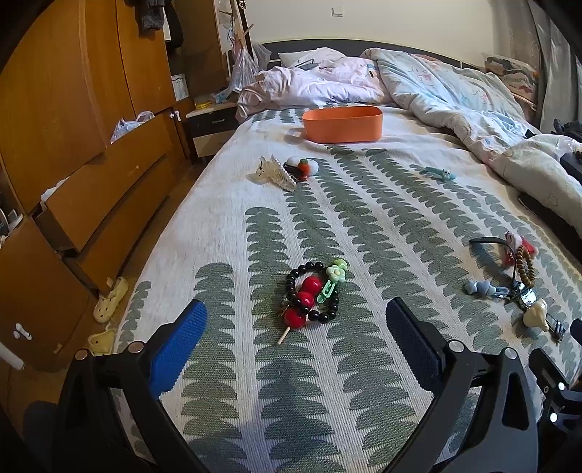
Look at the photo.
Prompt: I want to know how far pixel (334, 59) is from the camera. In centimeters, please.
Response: 100.3

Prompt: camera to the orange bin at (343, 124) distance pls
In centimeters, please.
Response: 45.5

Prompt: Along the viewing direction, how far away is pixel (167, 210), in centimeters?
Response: 117.3

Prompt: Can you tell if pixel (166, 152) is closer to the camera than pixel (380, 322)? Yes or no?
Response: no

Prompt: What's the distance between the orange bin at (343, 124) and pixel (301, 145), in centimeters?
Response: 11.2

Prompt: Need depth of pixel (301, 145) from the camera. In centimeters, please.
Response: 49.8

